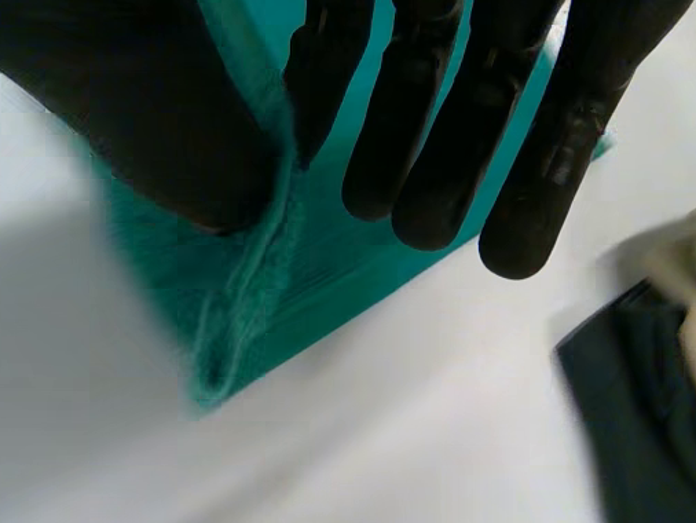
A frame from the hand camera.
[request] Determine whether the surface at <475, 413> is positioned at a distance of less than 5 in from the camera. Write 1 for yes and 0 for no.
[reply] 0
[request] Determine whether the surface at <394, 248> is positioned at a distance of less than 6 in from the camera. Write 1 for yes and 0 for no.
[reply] 0
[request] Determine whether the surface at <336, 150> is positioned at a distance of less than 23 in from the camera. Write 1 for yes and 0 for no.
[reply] 1
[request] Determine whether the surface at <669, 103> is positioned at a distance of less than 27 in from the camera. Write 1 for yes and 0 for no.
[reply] 1
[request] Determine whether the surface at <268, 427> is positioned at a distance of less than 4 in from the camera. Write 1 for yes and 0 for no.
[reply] 0
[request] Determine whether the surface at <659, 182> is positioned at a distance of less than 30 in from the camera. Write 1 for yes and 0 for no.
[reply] 1
